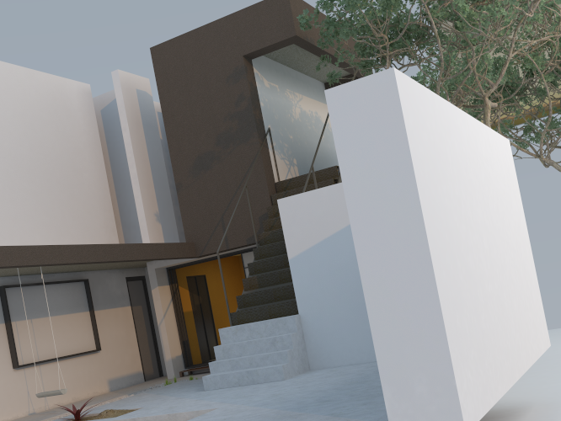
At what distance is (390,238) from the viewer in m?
4.83

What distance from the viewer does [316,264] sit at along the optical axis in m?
9.44

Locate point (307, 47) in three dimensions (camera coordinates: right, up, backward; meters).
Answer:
(0.43, 2.69, -12.71)

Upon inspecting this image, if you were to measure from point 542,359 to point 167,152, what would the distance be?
8.76m

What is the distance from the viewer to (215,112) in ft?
41.5

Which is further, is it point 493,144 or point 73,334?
point 73,334

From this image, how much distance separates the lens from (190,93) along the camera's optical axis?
12893mm

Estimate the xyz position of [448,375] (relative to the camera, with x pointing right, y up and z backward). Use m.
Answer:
(1.06, -1.03, -4.63)

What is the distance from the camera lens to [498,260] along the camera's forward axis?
663 cm

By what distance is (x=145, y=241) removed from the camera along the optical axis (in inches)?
537

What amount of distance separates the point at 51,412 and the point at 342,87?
805 cm

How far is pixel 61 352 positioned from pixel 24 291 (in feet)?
3.97

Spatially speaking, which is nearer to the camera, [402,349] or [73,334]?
[402,349]

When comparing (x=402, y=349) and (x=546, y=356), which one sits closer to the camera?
(x=402, y=349)

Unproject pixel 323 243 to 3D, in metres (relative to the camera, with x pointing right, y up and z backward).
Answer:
(0.54, -0.42, -9.41)

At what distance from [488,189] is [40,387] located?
7.87 metres

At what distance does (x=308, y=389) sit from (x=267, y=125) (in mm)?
6217

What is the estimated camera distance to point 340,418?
531 centimetres

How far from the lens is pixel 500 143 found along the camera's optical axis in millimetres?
8036

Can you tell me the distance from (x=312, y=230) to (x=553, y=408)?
3510 millimetres

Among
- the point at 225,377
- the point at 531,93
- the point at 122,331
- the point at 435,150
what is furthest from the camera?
the point at 531,93

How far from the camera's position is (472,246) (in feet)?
19.2

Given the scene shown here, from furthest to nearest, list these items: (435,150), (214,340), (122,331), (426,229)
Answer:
(214,340) > (122,331) > (435,150) > (426,229)
